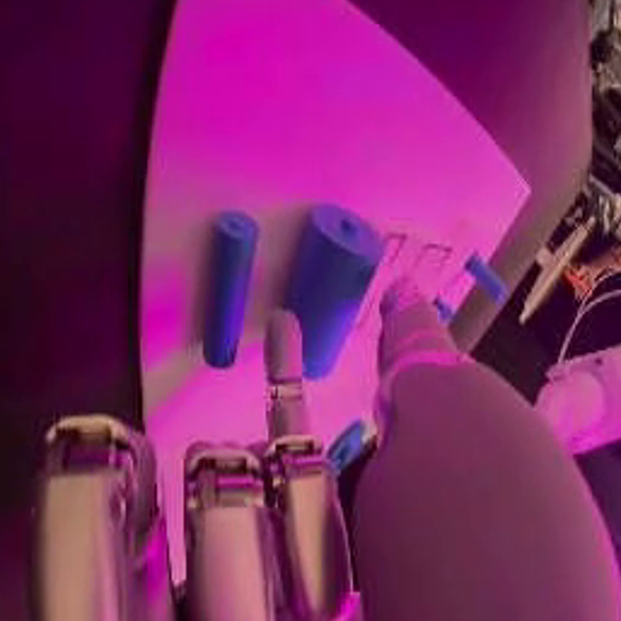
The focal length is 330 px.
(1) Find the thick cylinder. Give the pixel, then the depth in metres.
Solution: [329, 288], 0.131 meters
